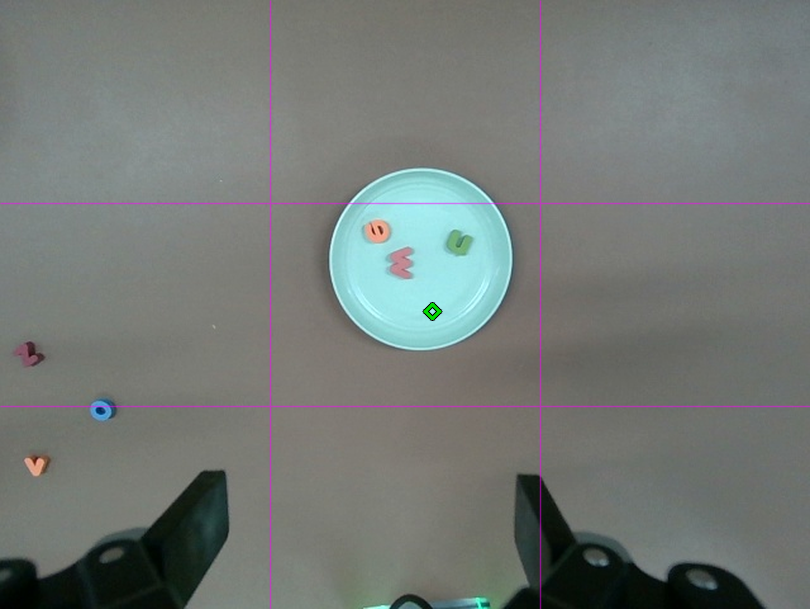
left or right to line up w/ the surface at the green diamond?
right

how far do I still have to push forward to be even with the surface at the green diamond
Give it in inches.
16

